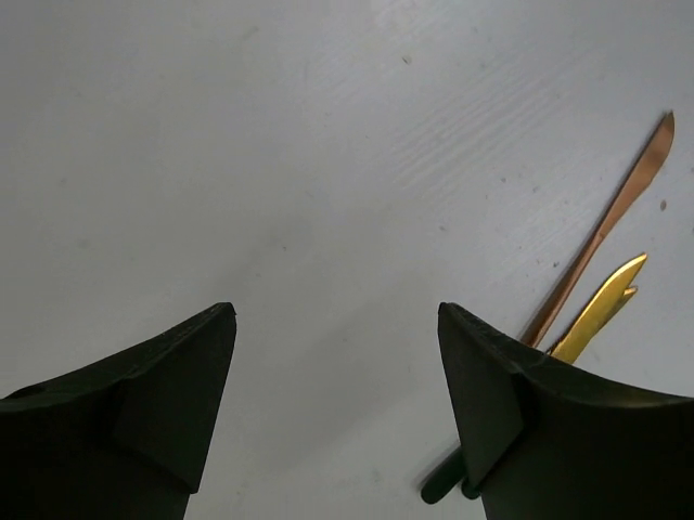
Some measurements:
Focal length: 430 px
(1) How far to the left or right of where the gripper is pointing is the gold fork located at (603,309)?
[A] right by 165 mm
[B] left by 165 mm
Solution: [A] right by 165 mm
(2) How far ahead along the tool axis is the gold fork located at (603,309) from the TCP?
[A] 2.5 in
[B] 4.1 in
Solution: [A] 2.5 in
